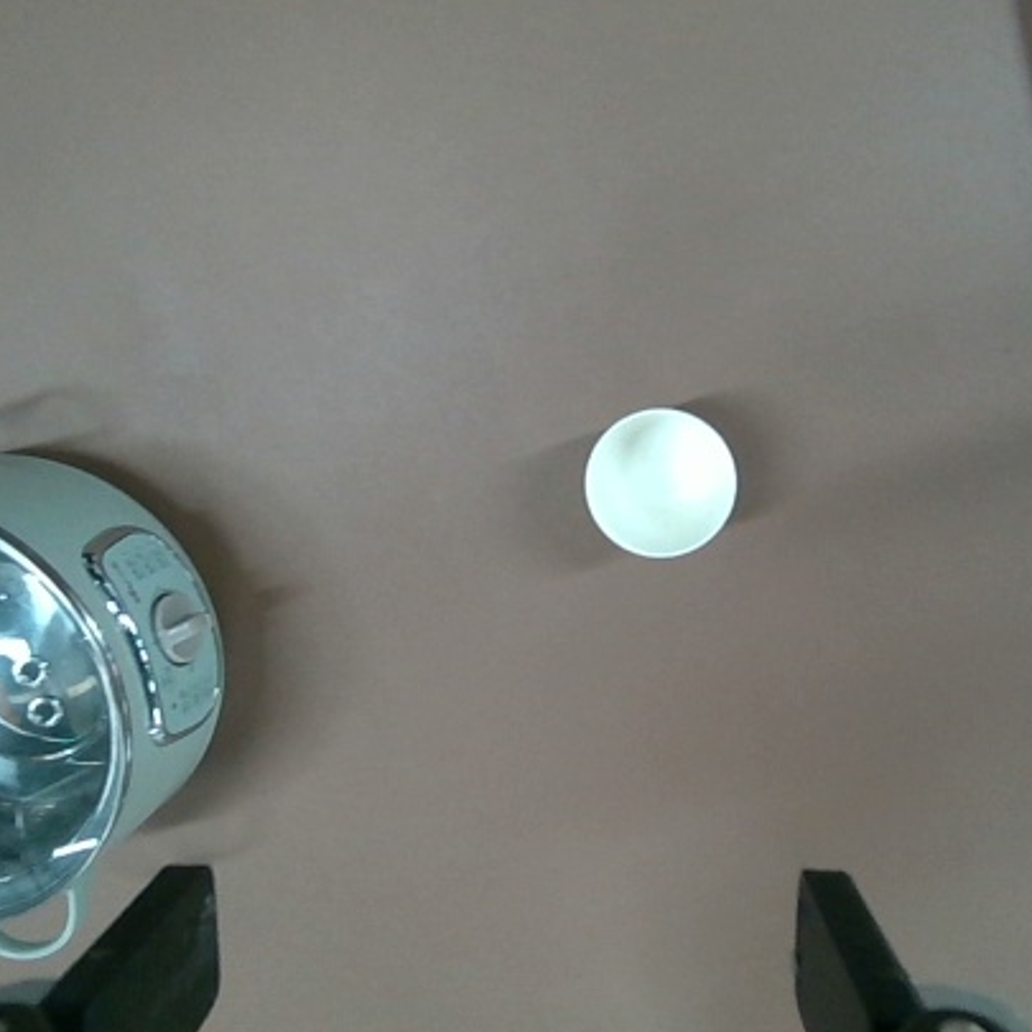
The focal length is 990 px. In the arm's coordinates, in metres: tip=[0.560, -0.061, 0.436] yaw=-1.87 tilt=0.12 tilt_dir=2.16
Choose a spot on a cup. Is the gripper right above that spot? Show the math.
Cup: pixel (658, 477)
Where the gripper would land: (608, 520)
Offset right in the image: about 0.030 m
Offset up in the image: about 0.032 m
Image right, in the arm's axes = (cos(yaw), sin(yaw)) = (cos(-1.87), sin(-1.87)) = (-0.295, -0.956)
Image up, in the arm's axes = (-sin(yaw), cos(yaw)) = (0.956, -0.295)
Move = offset right * image right + offset up * image up = 0.030 * (-0.295, -0.956) + 0.032 * (0.956, -0.295) = (0.022, -0.038) m
New position = tip + move = (0.560, -0.061) + (0.022, -0.038) = (0.582, -0.099) m
Length of the move = sqrt(0.022^2 + (-0.038)^2) = 0.044 m
Lined up (within 0.02 m)? 0.044 >= 0.02, so no
